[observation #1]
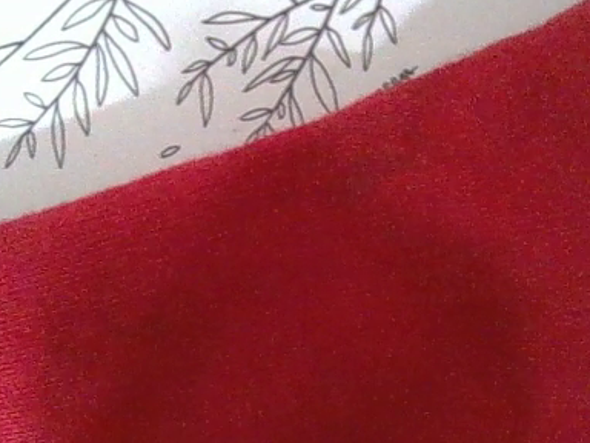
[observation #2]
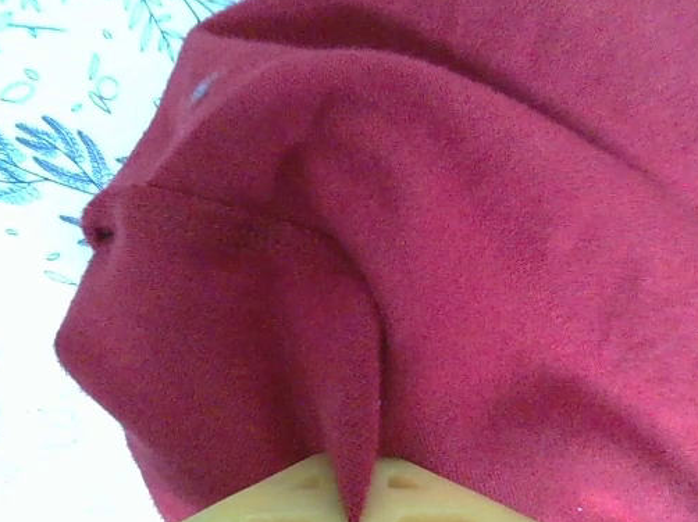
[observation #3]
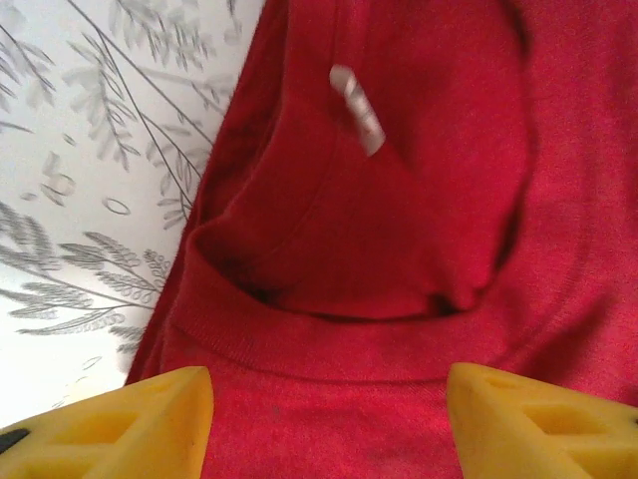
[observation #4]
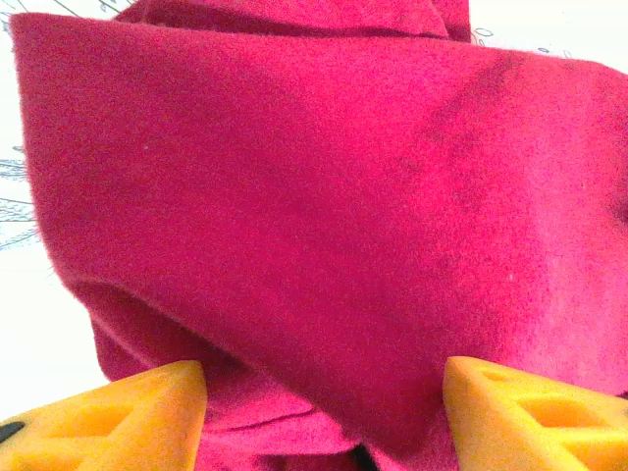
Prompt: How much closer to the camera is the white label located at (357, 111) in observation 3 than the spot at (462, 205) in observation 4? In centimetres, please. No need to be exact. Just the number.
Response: 2

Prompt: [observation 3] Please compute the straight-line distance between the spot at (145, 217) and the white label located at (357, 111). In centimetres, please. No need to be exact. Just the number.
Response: 8

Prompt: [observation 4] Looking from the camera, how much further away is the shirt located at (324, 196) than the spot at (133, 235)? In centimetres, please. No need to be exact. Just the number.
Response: 3

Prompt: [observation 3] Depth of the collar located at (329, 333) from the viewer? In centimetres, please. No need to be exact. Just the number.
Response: 12

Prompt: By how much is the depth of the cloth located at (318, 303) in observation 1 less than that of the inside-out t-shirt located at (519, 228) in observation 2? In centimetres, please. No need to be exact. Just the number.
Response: 4

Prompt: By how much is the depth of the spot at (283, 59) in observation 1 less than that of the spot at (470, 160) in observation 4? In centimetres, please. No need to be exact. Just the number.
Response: 5

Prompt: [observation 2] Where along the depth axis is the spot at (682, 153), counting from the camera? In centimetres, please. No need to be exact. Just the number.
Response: 13

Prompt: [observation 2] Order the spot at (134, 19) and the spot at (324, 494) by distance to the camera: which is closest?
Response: spot at (324, 494)

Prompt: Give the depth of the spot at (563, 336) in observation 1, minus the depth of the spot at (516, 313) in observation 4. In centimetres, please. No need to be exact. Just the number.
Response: -3

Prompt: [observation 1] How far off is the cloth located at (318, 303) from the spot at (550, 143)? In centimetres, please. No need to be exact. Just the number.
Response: 4

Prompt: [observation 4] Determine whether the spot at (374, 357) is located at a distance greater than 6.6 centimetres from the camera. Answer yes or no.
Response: yes

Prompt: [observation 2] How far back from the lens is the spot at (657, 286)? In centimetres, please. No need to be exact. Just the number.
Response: 13

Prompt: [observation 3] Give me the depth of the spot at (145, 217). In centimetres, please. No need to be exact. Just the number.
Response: 13

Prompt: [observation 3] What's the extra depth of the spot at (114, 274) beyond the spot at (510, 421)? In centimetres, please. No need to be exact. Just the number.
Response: 6

